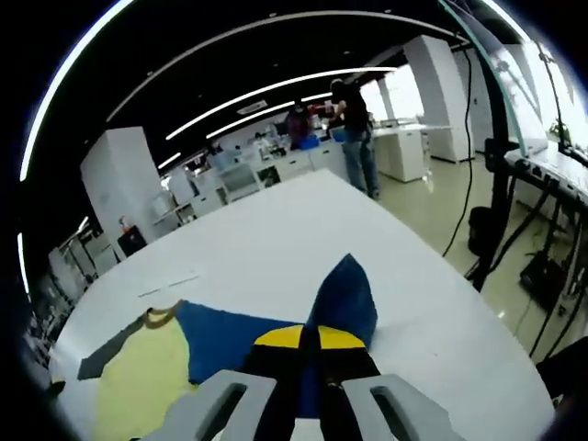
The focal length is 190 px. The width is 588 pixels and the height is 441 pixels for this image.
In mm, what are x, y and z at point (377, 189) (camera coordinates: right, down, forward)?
(882, -571, 2228)

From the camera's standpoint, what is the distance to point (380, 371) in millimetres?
143

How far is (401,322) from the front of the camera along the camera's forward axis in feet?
0.596

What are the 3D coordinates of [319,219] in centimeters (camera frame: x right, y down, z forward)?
(3.4, -4.1, 46.2)

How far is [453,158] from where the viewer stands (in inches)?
100.58

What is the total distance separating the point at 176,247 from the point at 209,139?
5.973 m

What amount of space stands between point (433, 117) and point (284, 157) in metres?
3.131

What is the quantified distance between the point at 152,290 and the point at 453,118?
4.324m

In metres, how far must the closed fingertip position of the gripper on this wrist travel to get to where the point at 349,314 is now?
0.021

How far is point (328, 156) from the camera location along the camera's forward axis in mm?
2129

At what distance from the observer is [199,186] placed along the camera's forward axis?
2.166 m

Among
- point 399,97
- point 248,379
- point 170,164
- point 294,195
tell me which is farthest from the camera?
point 170,164

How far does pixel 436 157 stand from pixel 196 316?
4.340m

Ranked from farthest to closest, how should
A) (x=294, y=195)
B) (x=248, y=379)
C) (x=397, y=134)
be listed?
1. (x=397, y=134)
2. (x=294, y=195)
3. (x=248, y=379)

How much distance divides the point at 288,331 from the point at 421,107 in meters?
4.703

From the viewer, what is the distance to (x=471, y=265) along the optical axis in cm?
100.2

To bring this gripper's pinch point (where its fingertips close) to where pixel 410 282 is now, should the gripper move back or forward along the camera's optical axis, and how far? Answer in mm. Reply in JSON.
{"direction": "forward", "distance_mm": 94}

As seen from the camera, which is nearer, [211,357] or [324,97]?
[211,357]

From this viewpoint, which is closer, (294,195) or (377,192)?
(294,195)

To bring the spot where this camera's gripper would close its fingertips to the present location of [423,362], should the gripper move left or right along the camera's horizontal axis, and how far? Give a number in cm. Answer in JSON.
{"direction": "right", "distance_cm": 10.1}

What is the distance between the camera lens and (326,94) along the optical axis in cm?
499.9

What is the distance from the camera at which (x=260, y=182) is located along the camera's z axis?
2.139 m

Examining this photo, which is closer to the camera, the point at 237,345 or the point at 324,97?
the point at 237,345

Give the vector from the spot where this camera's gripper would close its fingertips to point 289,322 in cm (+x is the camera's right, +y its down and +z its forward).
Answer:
(-3.1, 5.6, 10.6)

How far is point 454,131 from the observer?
7.622 feet

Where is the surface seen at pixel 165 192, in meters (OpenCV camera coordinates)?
(-1.938, -0.614, 2.165)

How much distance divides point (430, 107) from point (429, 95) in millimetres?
279
